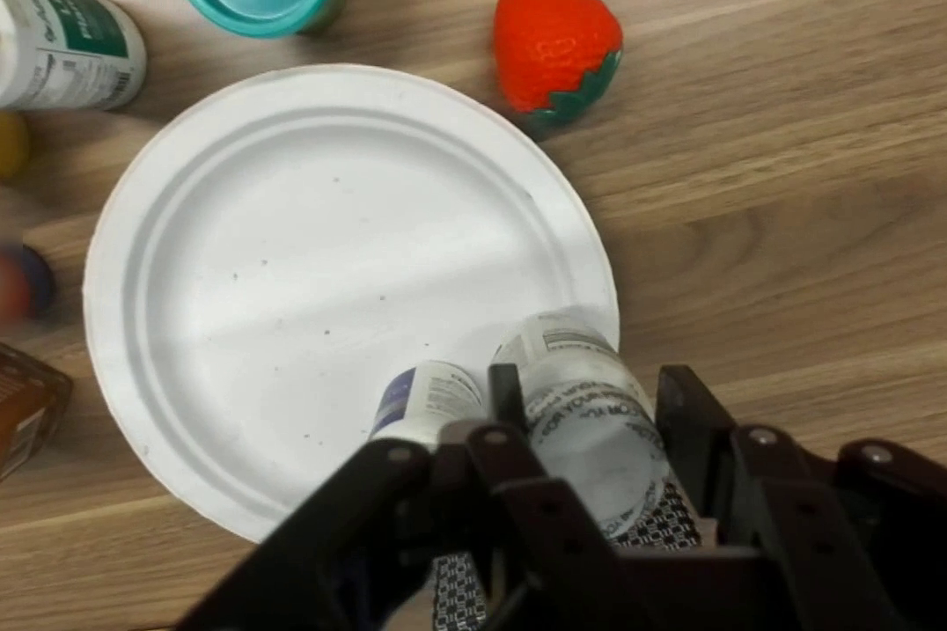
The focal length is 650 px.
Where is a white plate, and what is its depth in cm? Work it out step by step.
Position in the image: (344, 227)
Endpoints: (103, 390), (540, 151)
Size in pixels = √((540 − 103)² + (390 − 151)²) = 498 px
Real size ≈ 20.7 cm
Depth = focal length × real size ÷ size in pixels = 650 × 20.7 ÷ 498 = 27.0 cm
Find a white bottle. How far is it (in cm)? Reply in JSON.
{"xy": [8, 53], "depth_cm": 18.2}
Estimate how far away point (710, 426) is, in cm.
13.4
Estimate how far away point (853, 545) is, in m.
0.089
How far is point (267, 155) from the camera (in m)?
0.257
